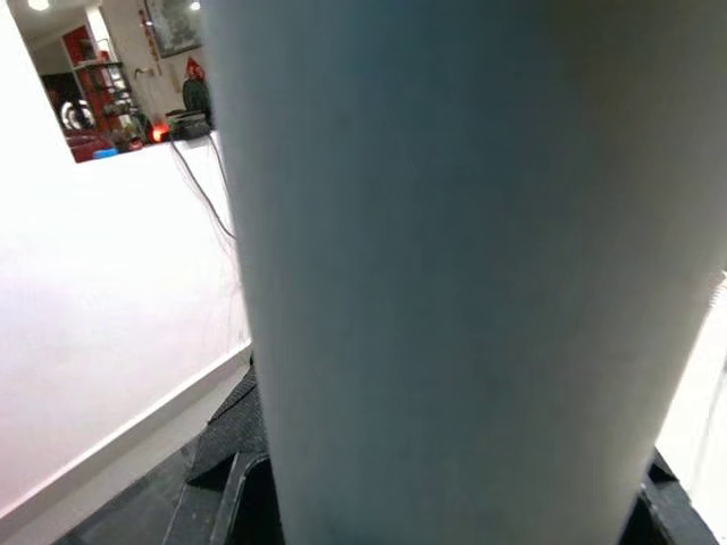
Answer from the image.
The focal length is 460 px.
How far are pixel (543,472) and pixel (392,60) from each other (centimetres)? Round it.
5 centimetres
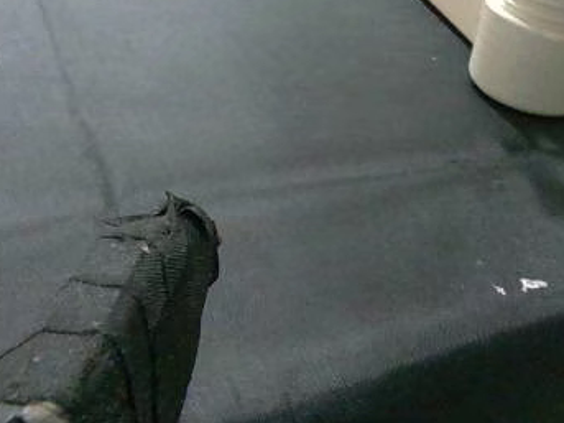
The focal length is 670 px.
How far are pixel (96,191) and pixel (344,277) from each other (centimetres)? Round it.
8 centimetres
